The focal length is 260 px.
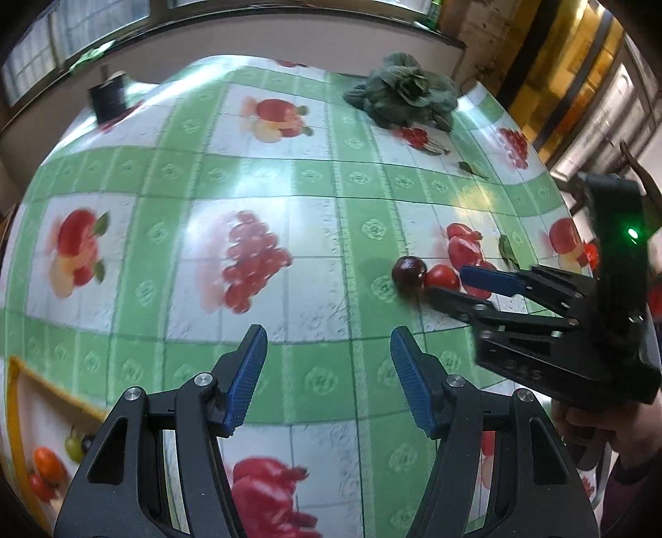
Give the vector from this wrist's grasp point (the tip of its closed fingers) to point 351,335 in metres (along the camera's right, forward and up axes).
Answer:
(0.017, 0.053, -0.013)

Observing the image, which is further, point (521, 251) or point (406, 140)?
point (406, 140)

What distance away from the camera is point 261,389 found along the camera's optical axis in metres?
0.158

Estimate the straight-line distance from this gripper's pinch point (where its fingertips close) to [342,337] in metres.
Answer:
0.054

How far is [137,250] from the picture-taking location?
0.185m

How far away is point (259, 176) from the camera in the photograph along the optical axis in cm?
24.2

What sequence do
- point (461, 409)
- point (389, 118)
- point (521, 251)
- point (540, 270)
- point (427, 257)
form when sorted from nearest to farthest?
1. point (461, 409)
2. point (540, 270)
3. point (427, 257)
4. point (521, 251)
5. point (389, 118)

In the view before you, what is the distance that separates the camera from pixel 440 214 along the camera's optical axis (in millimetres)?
253

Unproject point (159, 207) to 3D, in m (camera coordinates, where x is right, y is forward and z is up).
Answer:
(-0.163, 0.202, 0.060)

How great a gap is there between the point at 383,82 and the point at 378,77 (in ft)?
0.045

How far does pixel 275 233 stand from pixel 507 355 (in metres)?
0.191

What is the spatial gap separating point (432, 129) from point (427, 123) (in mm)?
17

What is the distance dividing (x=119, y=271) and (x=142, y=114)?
194 millimetres

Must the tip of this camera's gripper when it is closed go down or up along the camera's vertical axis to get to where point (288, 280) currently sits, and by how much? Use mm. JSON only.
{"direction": "up", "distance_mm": 27}

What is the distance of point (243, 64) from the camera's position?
0.284 meters

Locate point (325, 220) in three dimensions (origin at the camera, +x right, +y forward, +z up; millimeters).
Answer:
(-2, 227, 45)

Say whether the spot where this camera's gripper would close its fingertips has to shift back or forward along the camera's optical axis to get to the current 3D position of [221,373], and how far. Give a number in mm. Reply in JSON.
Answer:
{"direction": "back", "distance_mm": 51}

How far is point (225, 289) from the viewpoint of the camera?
0.609 feet

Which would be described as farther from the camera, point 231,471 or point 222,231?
point 222,231

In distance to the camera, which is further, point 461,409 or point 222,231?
point 222,231

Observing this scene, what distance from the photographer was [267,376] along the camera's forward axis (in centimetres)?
16.2

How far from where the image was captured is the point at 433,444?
15.0 cm

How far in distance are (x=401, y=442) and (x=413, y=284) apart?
124mm

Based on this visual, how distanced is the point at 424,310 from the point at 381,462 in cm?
12.7

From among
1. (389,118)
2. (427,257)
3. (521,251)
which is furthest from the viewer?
(389,118)

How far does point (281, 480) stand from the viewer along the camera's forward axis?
0.423ft

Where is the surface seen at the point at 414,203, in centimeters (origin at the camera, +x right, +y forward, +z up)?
(9.2, 25.4, 7.1)
